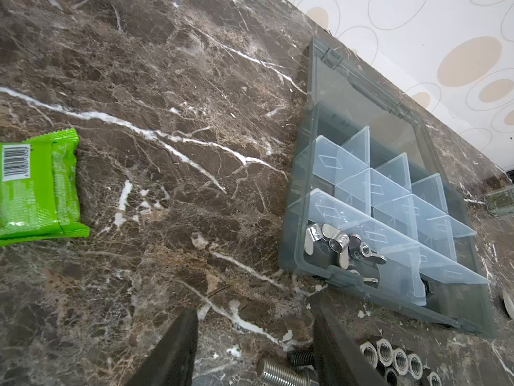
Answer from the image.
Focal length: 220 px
One person says the green packet at <35, 190> is left of the dark screw at <300, 357> in the camera view; another says right. Which word did the correct person use: left or right?
left
Sweeping across the picture rightward, which of the green packet at <35, 190> or the silver screw at <282, 376> gets touched last?
the silver screw
If only the gripper can be moved, which way, right or left, should it go in the camera image to line up with the wing nuts at <334, 241>?
right
First claim: the green packet at <35, 190> is closer to the camera than the wing nuts at <334, 241>. Second claim: the wing nuts at <334, 241> is closer to the camera than the green packet at <35, 190>. Which should be accepted, the second claim or the first claim?
the first claim
Suppose a depth sensor's output is colored so far things are bright and near things are dark. Which of the wing nuts at <334, 241> or the green packet at <35, 190> shows up darker?
the green packet
